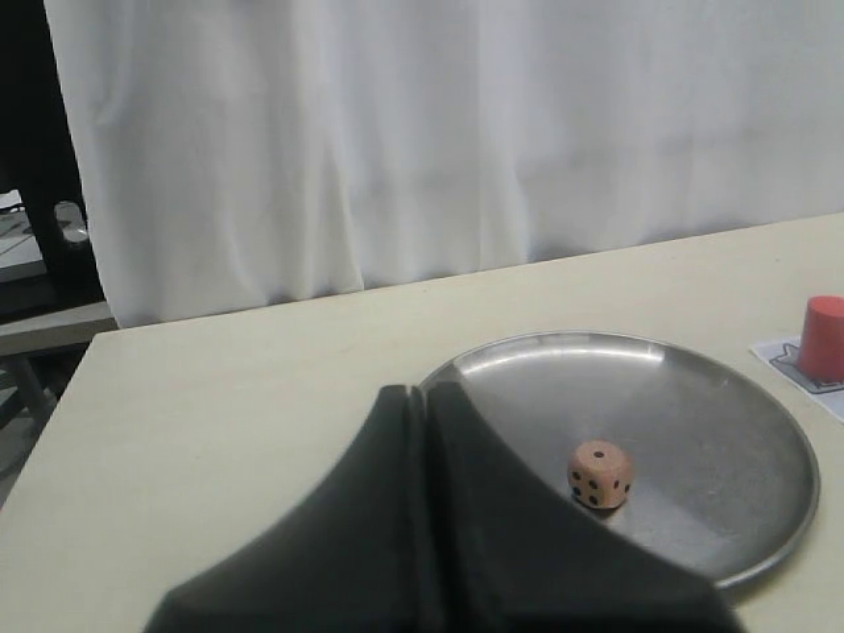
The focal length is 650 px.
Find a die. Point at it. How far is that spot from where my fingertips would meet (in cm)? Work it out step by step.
Where the fingertips would meet: pixel (428, 460), depth ≈ 12.0 cm
Die: pixel (600, 476), depth ≈ 36.3 cm
Forward = object depth − fingertip depth = 36.3 − 12.0 = 24.3 cm
Right of the fingertips ≈ 9.9 cm
Down from the fingertips ≈ 7.3 cm
Straight-line distance = √(forward² + right² + down²) = √(24.3² + 9.9² + 7.3²) = 27.2 cm
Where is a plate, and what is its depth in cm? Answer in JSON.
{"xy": [712, 437], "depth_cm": 42.2}
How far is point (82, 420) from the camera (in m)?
0.52
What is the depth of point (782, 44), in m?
0.67
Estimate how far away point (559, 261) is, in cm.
72.8
